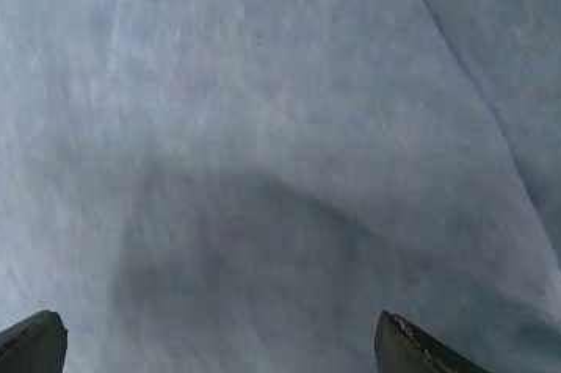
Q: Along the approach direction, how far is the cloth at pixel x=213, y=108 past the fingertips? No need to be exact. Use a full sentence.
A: The cloth at pixel x=213, y=108 lies ahead of the gripper tips, along the gripper axis, by 5 cm.
